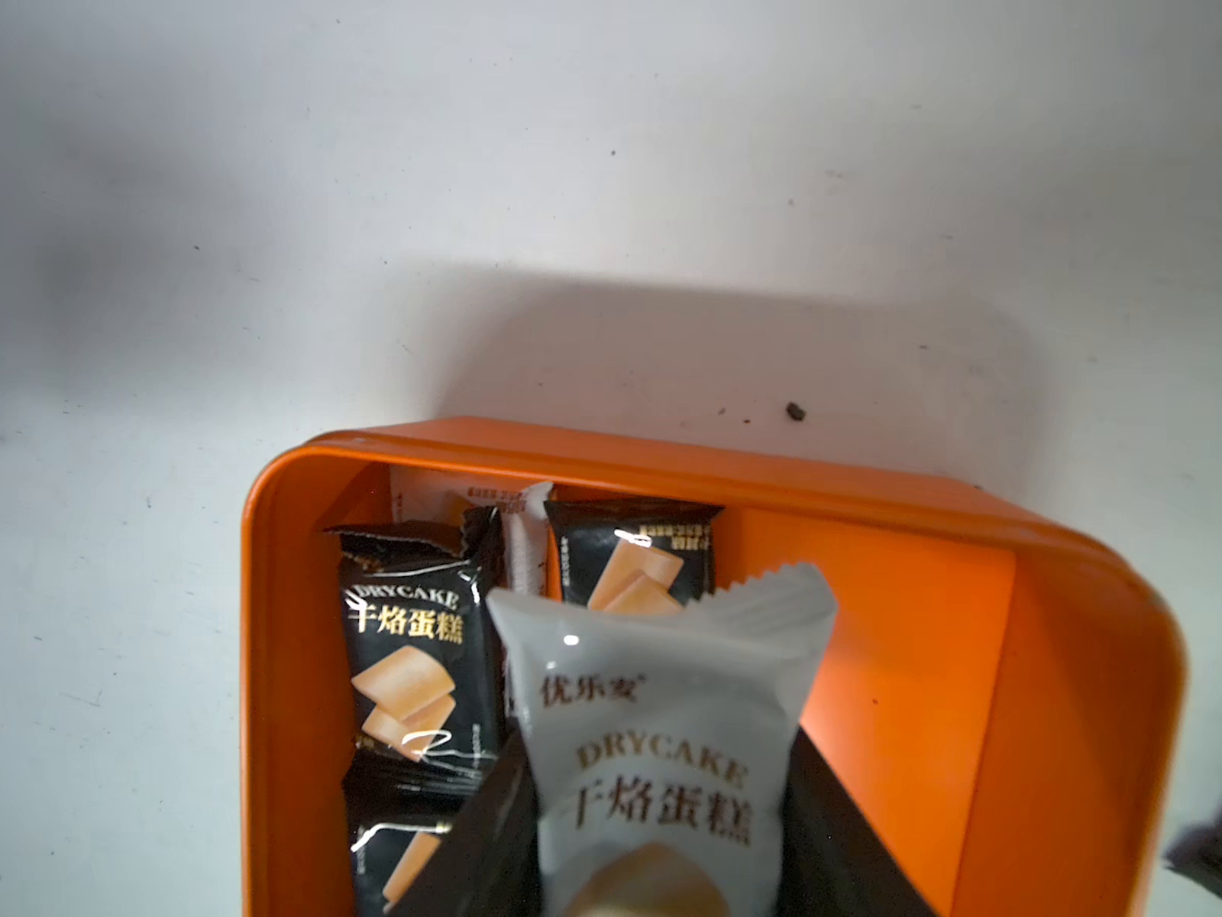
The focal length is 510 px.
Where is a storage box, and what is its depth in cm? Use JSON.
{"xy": [991, 720], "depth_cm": 14.8}
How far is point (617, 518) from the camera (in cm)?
13.9
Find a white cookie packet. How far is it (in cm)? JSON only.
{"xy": [645, 851], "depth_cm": 6.5}
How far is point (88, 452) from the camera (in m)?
0.180
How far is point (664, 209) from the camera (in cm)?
14.5
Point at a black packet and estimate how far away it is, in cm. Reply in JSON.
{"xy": [416, 571], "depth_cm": 13.0}
